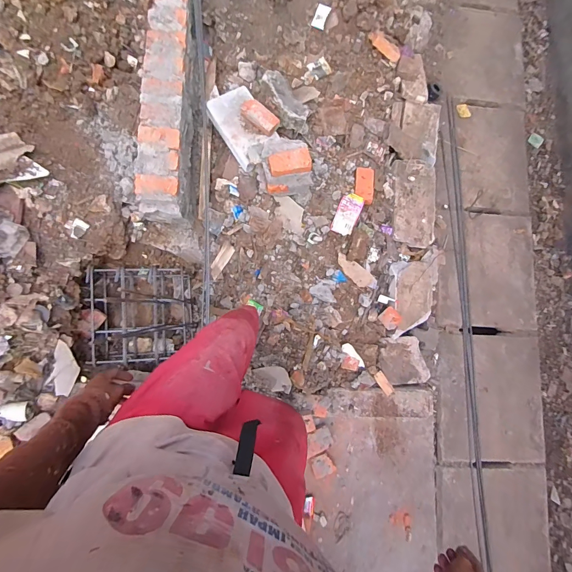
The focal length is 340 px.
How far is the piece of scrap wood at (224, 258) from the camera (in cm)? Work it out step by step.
Edge pixels: (231, 244), (212, 278)
Actual size: about 17.8 cm
Apparent size = sqrt((231 - 212)^2 + (278 - 244)^2) = 39 px
Distance = focal length * actual size / apparent size = 340 * 17.8 / 39 = 155.2 cm
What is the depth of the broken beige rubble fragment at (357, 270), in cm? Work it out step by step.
Edge pixels: (337, 259), (376, 287)
Actual size: about 20.9 cm
Apparent size = sqrt((376 - 337)^2 + (287 - 259)^2) = 48 px
Distance = focal length * actual size / apparent size = 340 * 20.9 / 48 = 148.0 cm
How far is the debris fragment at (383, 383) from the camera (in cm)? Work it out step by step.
Edge pixels: (375, 372), (391, 394)
Actual size: about 11.6 cm
Apparent size = sqrt((391 - 375)^2 + (394 - 372)^2) = 27 px
Distance = focal length * actual size / apparent size = 340 * 11.6 / 27 = 146.1 cm
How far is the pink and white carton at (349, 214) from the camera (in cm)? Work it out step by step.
Edge pixels: (355, 194), (339, 234)
Actual size: about 19.0 cm
Apparent size = sqrt((355 - 339)^2 + (234 - 194)^2) = 43 px
Distance = focal length * actual size / apparent size = 340 * 19.0 / 43 = 150.2 cm
